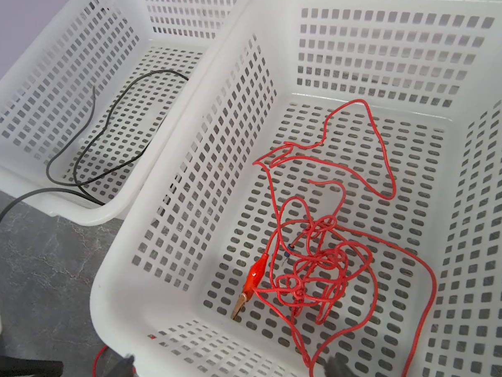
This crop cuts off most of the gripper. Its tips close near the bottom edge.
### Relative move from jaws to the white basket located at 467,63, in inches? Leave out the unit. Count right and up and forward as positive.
[8.7, 3.4, 8.7]

